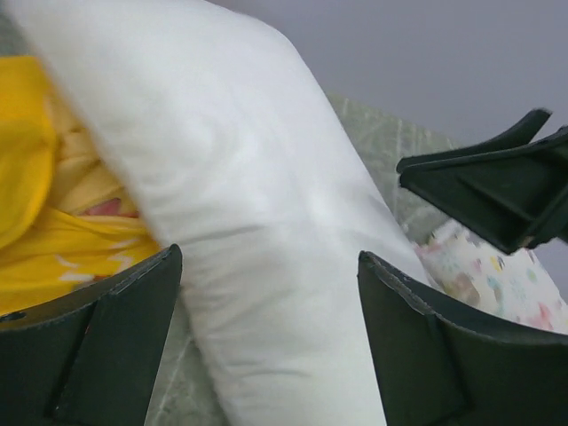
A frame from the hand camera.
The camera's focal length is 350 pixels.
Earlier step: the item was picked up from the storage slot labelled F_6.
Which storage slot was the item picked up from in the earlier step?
The item was picked up from slot F_6.
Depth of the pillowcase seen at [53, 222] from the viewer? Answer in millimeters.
353 mm
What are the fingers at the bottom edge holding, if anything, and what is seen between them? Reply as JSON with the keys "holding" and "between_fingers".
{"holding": null, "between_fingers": "white fabric item"}
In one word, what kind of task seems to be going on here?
Laundry
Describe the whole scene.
A large, smooth white fabric item, possibly a pillow, lies across a grey surface. Crumpled yellow fabric is on the left and a pale patterned fabric is on the right. Two dark gripper fingers rise from the bottom edge, and another dark gripper-like part reaches in from the right.
